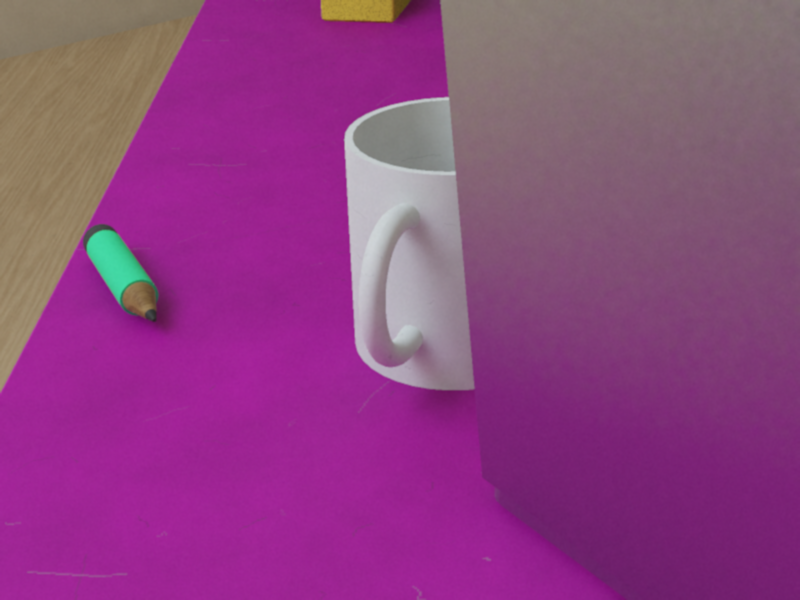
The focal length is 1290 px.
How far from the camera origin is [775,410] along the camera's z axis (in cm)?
31.3

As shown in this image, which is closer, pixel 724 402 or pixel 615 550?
pixel 724 402

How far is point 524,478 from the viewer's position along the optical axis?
42.6cm

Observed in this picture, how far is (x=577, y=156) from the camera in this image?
0.339 meters

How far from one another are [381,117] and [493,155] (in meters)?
0.174

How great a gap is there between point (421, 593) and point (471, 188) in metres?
0.130

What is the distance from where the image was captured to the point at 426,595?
41.0cm

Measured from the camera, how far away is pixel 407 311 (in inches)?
19.93

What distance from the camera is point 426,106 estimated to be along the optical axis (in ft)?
1.795

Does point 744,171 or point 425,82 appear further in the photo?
point 425,82

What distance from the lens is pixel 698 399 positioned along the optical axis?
0.336m

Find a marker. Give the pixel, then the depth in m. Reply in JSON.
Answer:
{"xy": [121, 271], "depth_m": 0.584}

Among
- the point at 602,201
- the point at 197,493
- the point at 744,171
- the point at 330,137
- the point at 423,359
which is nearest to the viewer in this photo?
the point at 744,171

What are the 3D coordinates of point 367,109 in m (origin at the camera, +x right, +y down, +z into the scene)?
(-0.020, -0.120, 0.815)

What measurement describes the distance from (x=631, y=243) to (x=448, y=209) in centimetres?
15.3

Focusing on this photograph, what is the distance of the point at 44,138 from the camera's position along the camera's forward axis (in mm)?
3265

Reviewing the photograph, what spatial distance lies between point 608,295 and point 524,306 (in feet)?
0.135

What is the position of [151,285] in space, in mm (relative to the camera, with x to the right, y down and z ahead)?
(-111, -6, 578)
